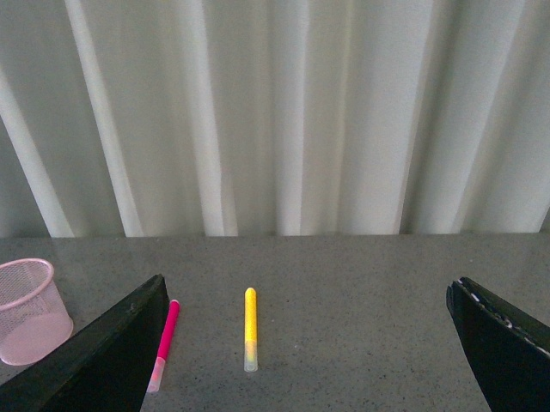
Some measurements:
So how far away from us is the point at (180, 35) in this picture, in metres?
0.504 m.
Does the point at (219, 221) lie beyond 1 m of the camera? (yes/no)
No.
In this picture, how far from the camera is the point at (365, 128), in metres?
0.573 m.
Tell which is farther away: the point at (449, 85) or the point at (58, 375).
The point at (449, 85).
